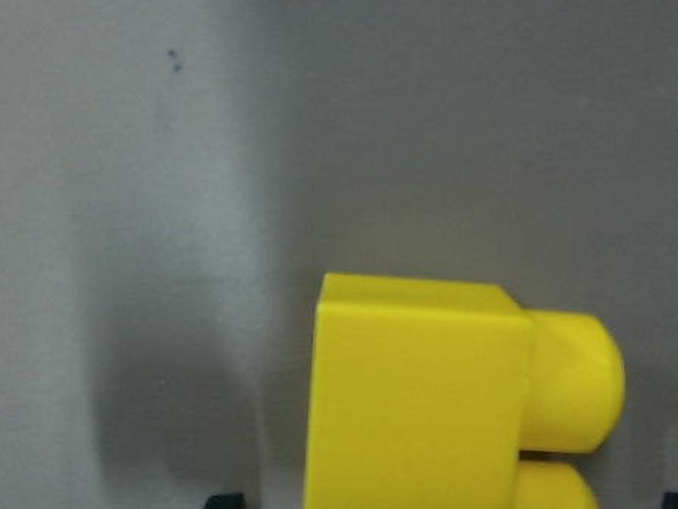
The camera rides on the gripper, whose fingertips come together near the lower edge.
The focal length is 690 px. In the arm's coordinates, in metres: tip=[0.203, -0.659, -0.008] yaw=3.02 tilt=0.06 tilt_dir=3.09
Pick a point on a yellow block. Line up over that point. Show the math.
Yellow block: at (439, 381)
Spot straight below the gripper: (458, 506)
Error right in the picture ~ -0.008 m
Error up in the picture ~ 0.039 m
Picture right, in the arm's axes = (cos(yaw), sin(yaw)) = (cos(3.02), sin(3.02)) = (-0.993, 0.121)
Picture up, in the arm's axes = (-sin(yaw), cos(yaw)) = (-0.121, -0.993)
Move = error right * picture right + error up * picture up = -0.008 * (-0.993, 0.121) + 0.039 * (-0.121, -0.993) = (0.003, -0.040) m
New position = tip + move = (0.203, -0.659) + (0.003, -0.040) = (0.206, -0.699) m
Distance to move = sqrt(0.003**2 + (-0.040)**2) = 0.040 m
Lined up to begin with (within 0.02 m)? 0.040 >= 0.02, so no
